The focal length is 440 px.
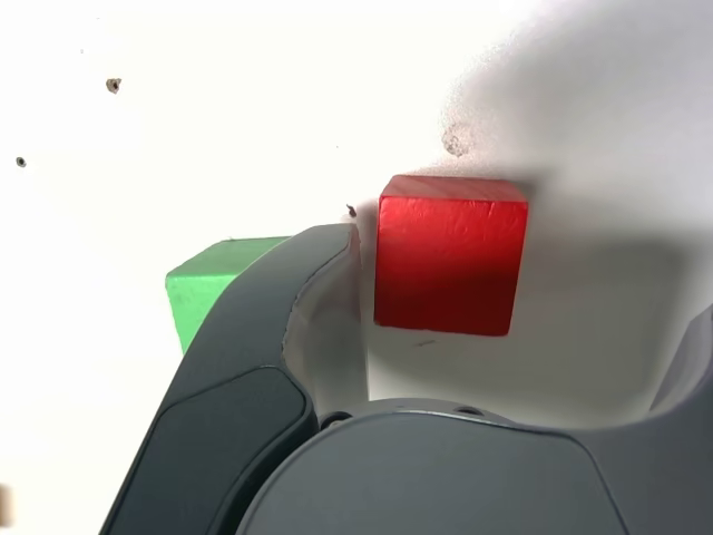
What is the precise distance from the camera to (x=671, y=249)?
14.6 cm

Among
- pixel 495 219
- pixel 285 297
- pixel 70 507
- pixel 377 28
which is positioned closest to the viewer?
pixel 285 297

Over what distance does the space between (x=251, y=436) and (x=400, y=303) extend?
0.072m

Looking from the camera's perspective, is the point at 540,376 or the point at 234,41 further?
the point at 540,376

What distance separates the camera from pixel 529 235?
6.01 inches

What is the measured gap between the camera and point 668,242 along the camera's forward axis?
14.5cm

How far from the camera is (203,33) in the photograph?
0.486 feet

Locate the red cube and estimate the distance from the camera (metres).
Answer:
(448, 255), 0.121 metres

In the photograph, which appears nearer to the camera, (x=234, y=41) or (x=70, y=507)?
(x=234, y=41)

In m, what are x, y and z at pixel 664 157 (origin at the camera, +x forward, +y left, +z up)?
(0.137, -0.099, 0.035)

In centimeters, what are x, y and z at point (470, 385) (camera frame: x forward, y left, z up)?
(17.8, -4.8, -4.8)

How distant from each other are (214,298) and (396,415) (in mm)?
93

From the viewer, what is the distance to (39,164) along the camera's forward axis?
0.177 metres

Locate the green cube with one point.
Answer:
(213, 285)

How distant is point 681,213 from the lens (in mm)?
142

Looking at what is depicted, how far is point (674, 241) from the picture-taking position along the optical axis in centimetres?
14.5

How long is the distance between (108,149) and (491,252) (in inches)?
5.89

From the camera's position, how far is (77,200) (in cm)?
18.0

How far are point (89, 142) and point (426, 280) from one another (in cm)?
14.3
